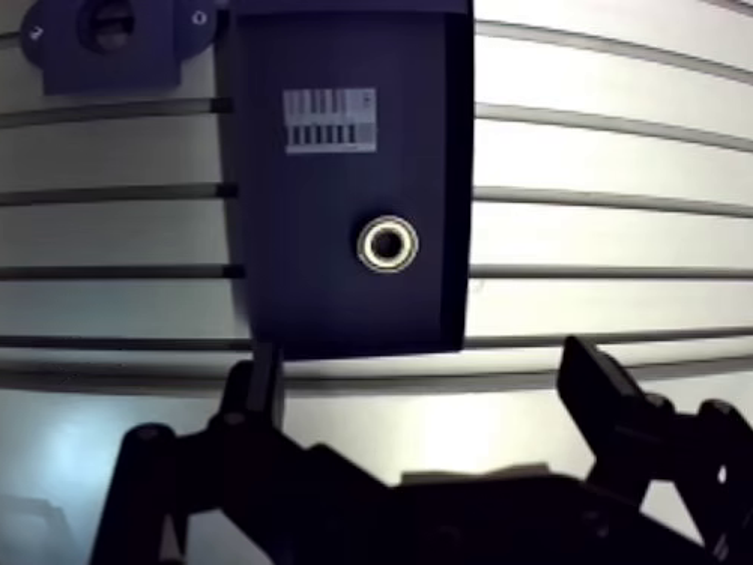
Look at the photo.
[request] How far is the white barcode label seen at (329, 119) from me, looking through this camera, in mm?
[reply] 309 mm
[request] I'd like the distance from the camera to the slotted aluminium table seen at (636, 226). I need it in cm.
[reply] 34.6 cm
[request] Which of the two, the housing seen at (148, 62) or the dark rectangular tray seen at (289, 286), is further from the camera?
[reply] the dark rectangular tray
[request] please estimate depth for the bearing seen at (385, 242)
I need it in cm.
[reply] 33.3 cm
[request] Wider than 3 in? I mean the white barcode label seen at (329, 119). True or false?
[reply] false
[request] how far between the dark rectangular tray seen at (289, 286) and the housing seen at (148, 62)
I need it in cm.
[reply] 15.3 cm
